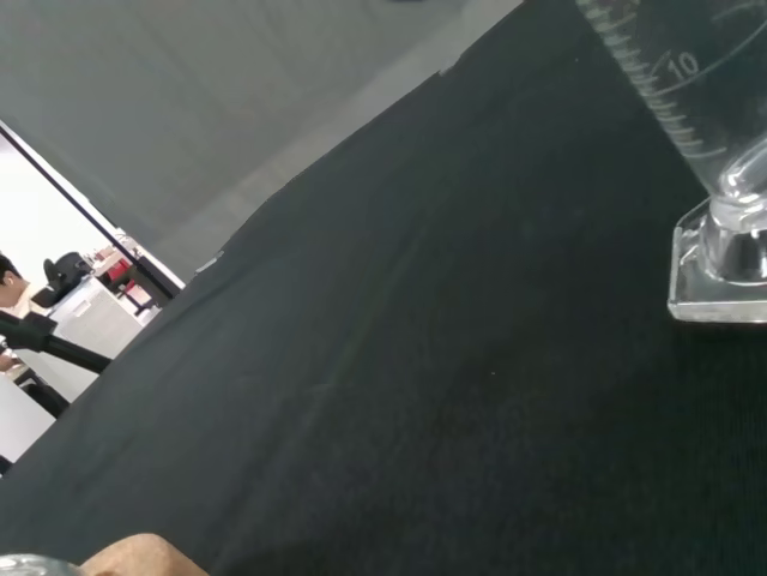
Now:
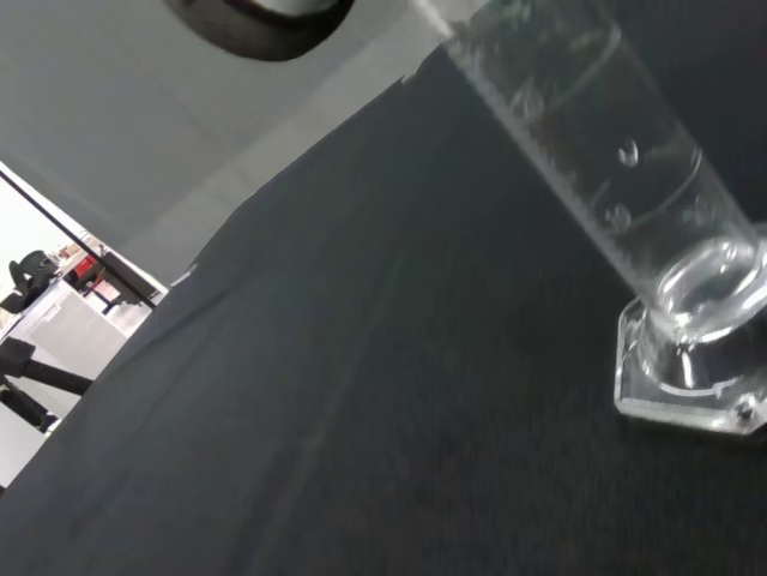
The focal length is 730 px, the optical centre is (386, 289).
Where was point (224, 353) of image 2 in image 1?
[242, 320]
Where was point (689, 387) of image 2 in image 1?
[765, 276]
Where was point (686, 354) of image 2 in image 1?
[760, 242]
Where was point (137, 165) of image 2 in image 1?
[174, 165]
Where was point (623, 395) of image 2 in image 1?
[679, 298]
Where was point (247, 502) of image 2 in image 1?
[250, 448]
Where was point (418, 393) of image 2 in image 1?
[441, 331]
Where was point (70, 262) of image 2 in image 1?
[104, 264]
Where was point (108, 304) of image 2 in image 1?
[139, 307]
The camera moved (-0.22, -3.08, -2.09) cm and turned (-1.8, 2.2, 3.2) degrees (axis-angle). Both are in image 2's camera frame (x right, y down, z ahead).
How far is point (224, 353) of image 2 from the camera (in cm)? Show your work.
In image 1: (242, 320)
Lens distortion: small
Without the rotation = (242, 320) rotated by (1.8, -2.2, -3.2) degrees = (214, 306)
Parallax in y = 306 − 353 = -47 px
Pixels from centre = 306 − 289 = 17 px
Depth = (focal length × move down − pixels from centre × move ahead) / parallax = (730 × (-3.08) − 17 × (-2.09)) / (-47) = (-2248.4 − (-35.53)) / (-47) = -2212.87 / (-47) = 47.1 cm
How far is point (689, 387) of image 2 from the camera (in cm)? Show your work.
In image 1: (765, 276)
Lens distortion: small
Without the rotation = (765, 276) rotated by (1.8, -2.2, -3.2) degrees = (729, 234)
Parallax in y = 234 − 387 = -153 px
Pixels from centre = 234 − 289 = -55 px
Depth = (focal length × move down − pixels from centre × move ahead) / parallax = (730 × (-3.08) − (-55) × (-2.09)) / (-153) = (-2248.4 − 114.95) / (-153) = -2363.35 / (-153) = 15.4 cm
